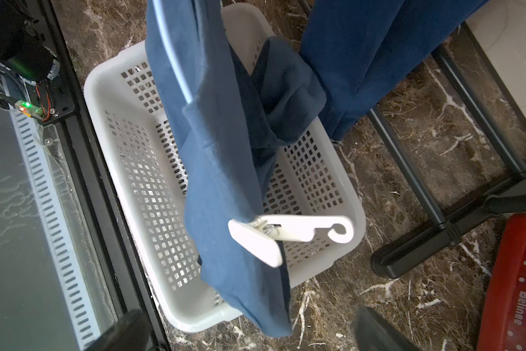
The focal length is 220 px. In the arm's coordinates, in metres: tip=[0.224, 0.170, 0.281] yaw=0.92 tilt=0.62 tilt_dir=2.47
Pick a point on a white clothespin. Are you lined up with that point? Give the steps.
White clothespin: at (276, 234)
Going straight down, the gripper lands at: (249, 255)
Offset right in the image ~ 0.013 m
Offset up in the image ~ 0.034 m
Image right, in the arm's axes = (cos(yaw), sin(yaw)) = (cos(0.92), sin(0.92)) = (0.606, 0.796)
Image up, in the arm's axes = (-sin(yaw), cos(yaw)) = (-0.796, 0.606)
Move = offset right * image right + offset up * image up = 0.013 * (0.606, 0.796) + 0.034 * (-0.796, 0.606) = (-0.019, 0.031) m
Goal = tip + move = (0.224, 0.170) + (-0.019, 0.031) = (0.205, 0.201) m
Distance to move = sqrt((-0.019)**2 + 0.031**2) = 0.036 m
Lined up (within 0.02 m)? 0.036 >= 0.02, so no
